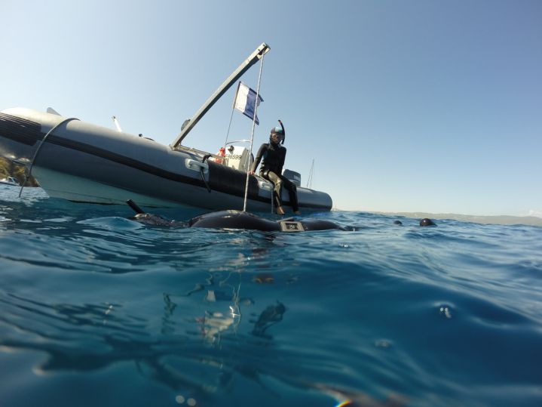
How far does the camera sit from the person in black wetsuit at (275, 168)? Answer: 4.1 meters
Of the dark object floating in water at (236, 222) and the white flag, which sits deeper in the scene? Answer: the white flag
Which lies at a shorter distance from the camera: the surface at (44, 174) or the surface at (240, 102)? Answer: the surface at (44, 174)
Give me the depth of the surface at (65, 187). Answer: 3.1 meters
